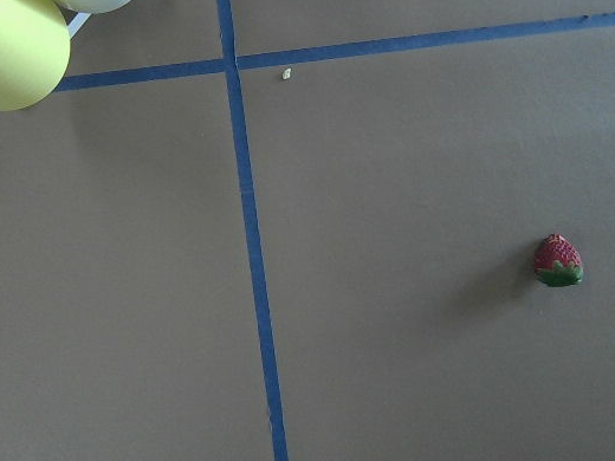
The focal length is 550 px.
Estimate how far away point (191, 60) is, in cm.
39.2
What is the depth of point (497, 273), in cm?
40.1
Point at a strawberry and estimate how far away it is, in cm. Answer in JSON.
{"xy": [557, 259], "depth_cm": 37.6}
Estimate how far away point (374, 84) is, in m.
0.397
